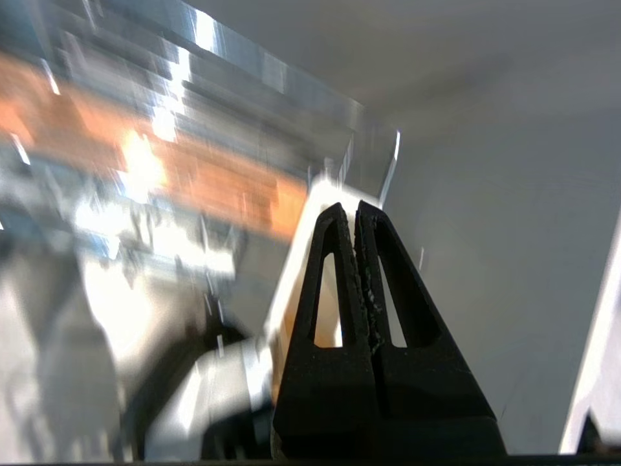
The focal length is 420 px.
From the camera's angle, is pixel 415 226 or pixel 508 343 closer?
pixel 508 343

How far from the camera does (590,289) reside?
9.41 inches

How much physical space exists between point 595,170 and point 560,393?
0.138m

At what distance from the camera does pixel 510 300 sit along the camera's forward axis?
0.280 meters

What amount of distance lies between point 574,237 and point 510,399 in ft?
0.352

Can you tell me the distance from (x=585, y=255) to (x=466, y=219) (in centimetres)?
10.4

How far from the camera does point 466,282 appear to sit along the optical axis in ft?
1.041

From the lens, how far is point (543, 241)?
0.275 metres

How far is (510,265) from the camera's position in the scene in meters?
0.290

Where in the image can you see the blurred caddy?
[303,221]

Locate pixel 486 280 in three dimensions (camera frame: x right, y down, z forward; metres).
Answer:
(0.127, 0.035, 0.303)

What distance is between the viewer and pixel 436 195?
382 mm

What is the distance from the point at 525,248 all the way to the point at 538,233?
13mm

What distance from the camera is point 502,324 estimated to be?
0.912 ft

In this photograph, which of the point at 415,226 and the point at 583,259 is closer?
the point at 583,259

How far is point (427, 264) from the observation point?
1.185 ft

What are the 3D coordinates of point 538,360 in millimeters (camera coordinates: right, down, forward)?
(138, 77, 250)
